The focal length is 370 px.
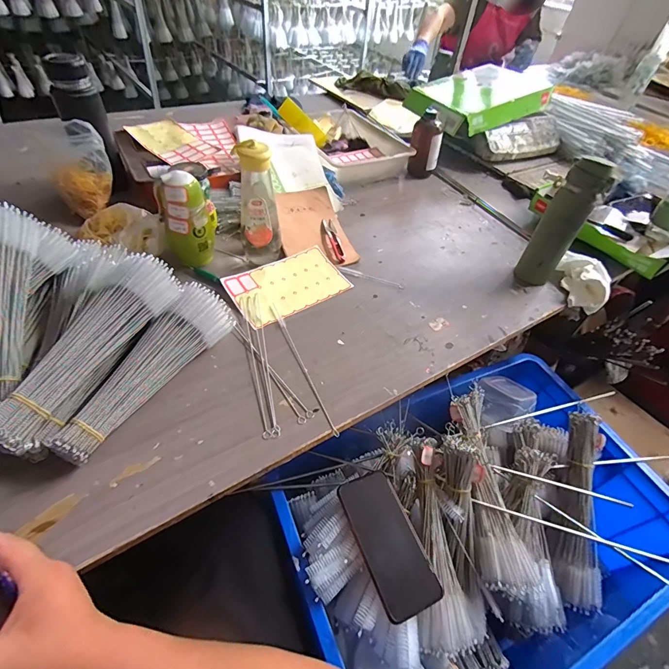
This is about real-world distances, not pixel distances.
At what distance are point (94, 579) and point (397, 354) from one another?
475 millimetres

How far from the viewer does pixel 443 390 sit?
2.330 feet

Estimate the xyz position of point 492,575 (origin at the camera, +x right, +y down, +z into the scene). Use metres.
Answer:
(0.202, 0.309, 0.480)

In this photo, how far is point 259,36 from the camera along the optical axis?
2.237 m

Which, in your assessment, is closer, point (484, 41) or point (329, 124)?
point (329, 124)

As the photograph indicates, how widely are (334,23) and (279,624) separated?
2837 mm

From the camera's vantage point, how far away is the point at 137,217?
62.8 centimetres

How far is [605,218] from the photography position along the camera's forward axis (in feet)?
2.628

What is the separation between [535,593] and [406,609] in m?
0.221

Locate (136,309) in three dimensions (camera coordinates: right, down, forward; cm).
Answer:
(-24.5, -3.0, 46.3)

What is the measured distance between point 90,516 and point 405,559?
363mm

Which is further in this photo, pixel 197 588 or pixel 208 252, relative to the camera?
pixel 208 252

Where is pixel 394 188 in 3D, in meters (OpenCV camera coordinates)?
(0.152, -0.369, 0.944)

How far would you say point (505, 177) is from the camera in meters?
0.992

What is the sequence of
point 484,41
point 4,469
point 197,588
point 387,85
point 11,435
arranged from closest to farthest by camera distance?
point 11,435 → point 4,469 → point 197,588 → point 387,85 → point 484,41

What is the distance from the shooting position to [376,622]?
447 mm

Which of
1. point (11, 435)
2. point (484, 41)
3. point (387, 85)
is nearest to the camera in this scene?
point (11, 435)

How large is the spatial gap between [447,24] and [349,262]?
1.476 m

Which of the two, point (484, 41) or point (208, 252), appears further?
point (484, 41)

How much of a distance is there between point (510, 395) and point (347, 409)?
0.371m

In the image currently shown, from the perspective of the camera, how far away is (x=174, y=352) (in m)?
0.489

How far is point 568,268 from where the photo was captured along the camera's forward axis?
0.712m

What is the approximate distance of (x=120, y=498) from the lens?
1.317 feet
